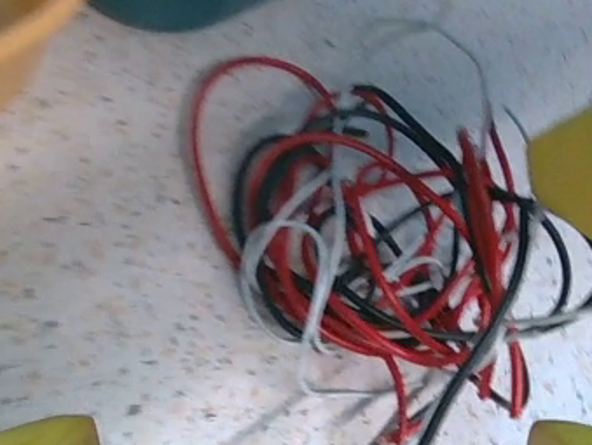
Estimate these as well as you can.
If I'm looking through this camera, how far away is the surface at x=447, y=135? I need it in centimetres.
32.0
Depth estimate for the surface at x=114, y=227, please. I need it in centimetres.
23.0
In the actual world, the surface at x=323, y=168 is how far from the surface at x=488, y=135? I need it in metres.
0.115
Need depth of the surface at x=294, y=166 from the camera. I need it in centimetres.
25.2
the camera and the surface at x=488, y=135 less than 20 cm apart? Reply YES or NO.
NO
